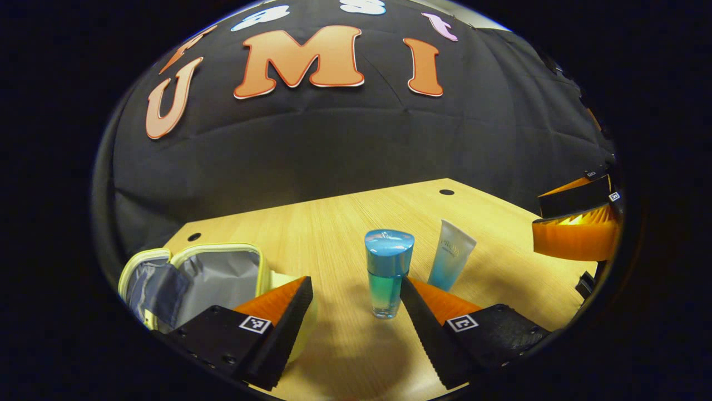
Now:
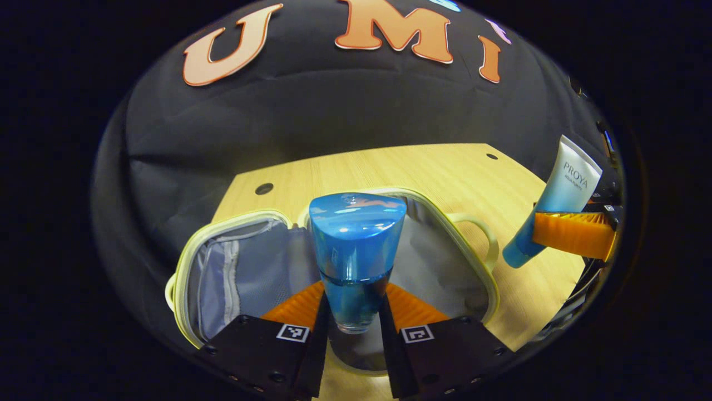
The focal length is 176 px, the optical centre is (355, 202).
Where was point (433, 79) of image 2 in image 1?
[344, 111]
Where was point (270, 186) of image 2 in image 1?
[199, 235]
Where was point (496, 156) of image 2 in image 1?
[453, 191]
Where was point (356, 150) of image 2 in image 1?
[276, 203]
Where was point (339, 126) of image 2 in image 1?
[252, 180]
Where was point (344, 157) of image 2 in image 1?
[265, 211]
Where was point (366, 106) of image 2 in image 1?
[272, 156]
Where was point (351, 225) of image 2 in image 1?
moved
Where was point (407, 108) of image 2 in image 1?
[319, 152]
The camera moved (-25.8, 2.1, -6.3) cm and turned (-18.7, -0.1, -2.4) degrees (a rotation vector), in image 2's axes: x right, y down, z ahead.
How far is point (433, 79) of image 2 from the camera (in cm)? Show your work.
In image 1: (344, 111)
Lens distortion: too large to triangulate
Depth ≈ 38.4 cm
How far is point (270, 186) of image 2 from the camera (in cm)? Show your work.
In image 1: (199, 235)
Lens distortion: too large to triangulate
Depth ≈ 47.4 cm
